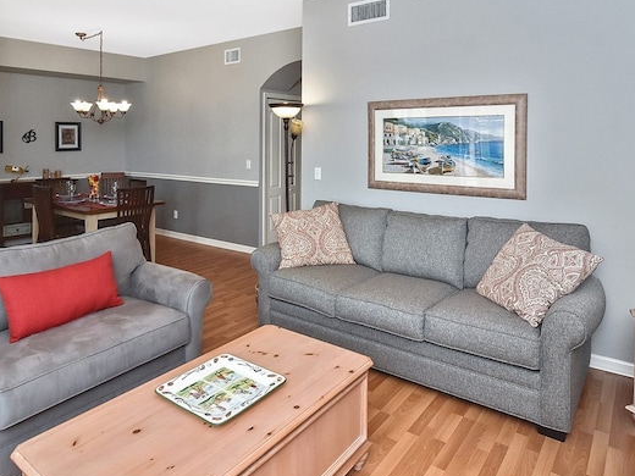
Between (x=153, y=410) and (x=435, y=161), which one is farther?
(x=435, y=161)

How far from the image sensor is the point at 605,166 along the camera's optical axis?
3074mm

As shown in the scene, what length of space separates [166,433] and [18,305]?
3.94 feet

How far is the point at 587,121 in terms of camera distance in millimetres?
3114

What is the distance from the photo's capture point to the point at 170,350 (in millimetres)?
2696

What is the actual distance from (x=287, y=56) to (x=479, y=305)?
411 centimetres

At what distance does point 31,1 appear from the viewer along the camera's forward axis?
15.1 feet

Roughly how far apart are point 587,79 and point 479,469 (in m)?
2.39

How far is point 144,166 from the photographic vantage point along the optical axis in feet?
25.8

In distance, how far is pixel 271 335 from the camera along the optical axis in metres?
2.51

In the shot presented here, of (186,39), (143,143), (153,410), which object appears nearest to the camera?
(153,410)

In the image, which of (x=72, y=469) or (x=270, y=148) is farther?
(x=270, y=148)

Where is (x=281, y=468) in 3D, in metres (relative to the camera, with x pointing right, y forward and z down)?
(-0.13, 1.73, 0.81)

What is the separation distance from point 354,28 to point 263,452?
3.58m

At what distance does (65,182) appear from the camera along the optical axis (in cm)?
663

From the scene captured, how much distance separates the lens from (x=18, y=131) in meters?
6.84

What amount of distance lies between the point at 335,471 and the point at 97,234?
1976mm

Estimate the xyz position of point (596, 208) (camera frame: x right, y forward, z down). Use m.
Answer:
(1.75, 3.13, -0.19)

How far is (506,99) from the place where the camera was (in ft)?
11.1

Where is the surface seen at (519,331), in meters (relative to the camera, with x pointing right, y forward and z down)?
(1.02, 2.50, 0.47)

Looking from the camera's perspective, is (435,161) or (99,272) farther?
(435,161)

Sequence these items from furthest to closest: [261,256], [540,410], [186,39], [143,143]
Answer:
[143,143] → [186,39] → [261,256] → [540,410]

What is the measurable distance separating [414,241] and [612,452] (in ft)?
5.47
